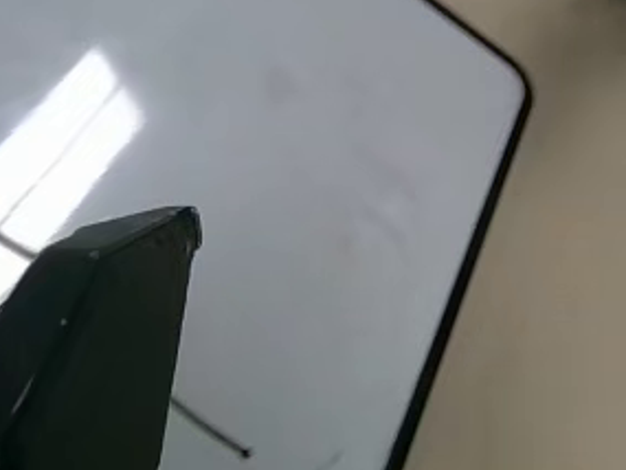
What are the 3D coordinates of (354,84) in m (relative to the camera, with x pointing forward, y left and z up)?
(0.242, -0.012, 0.042)

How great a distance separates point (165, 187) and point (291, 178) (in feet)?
0.11

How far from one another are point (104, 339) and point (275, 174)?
0.14m

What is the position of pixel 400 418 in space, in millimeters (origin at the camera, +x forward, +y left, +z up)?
(205, -21, -42)

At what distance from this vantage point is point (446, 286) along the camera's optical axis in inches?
8.87

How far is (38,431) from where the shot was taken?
0.07m

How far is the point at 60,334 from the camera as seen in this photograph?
0.231 ft

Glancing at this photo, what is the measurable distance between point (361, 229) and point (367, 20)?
0.229 feet

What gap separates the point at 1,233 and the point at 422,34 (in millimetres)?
137

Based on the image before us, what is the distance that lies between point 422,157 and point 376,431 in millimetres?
79

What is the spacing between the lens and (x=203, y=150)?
213mm

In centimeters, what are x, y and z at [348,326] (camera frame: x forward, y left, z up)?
(20.8, -0.9, -2.1)

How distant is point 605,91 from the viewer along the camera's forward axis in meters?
0.31

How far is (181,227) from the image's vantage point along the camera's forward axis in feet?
0.34

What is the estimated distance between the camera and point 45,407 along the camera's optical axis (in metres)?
0.07

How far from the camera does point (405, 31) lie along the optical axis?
25.8cm

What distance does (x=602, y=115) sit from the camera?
30.3 centimetres
